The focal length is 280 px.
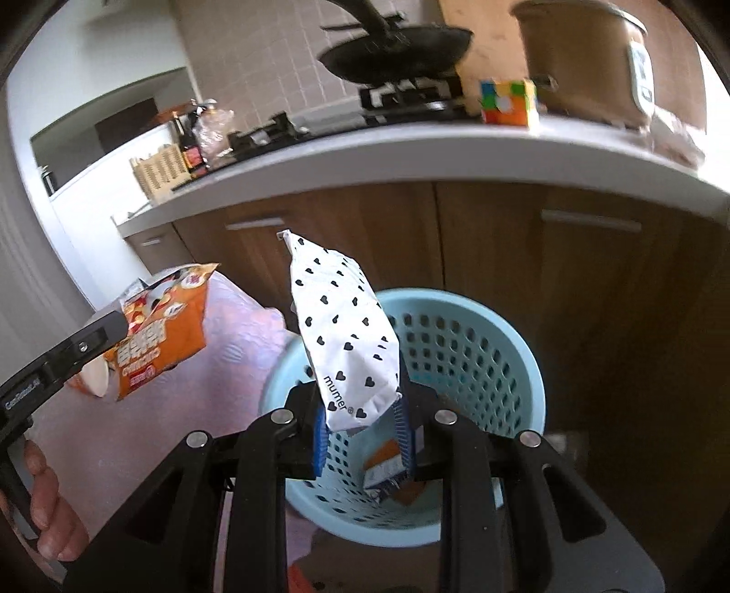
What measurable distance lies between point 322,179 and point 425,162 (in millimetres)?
132

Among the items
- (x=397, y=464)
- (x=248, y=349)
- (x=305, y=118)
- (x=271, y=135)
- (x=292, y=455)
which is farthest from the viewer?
(x=305, y=118)

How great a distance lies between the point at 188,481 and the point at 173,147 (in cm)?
110.6

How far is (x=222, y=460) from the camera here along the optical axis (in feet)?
0.20

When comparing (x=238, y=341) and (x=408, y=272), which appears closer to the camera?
(x=238, y=341)

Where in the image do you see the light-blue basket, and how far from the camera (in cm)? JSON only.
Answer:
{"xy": [515, 365], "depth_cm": 24.0}

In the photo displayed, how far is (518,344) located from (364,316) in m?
0.21

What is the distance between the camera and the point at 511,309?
38.5cm

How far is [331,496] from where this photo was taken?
230 mm

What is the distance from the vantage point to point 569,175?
213mm

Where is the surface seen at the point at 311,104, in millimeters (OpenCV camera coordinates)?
(-178, -653, 782)

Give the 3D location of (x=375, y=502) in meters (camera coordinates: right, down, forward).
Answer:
(0.015, 0.291, 0.322)

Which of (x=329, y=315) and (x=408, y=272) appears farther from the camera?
(x=408, y=272)

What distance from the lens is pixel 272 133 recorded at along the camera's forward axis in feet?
2.03

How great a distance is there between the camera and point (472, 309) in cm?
28.7

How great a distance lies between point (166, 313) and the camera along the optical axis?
129mm

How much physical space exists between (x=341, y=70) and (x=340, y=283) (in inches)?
20.17

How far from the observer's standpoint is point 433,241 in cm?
35.8

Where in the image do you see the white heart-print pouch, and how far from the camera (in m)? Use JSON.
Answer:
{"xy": [342, 337], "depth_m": 0.096}
